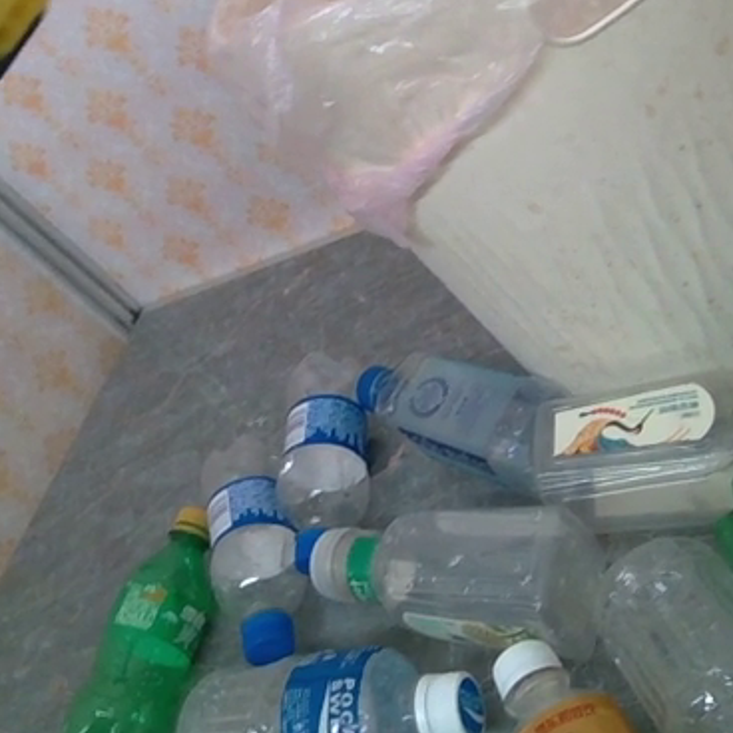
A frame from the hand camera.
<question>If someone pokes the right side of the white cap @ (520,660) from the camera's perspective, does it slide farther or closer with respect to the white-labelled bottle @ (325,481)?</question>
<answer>closer</answer>
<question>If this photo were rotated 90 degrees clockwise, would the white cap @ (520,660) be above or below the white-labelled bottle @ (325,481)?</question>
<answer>below</answer>
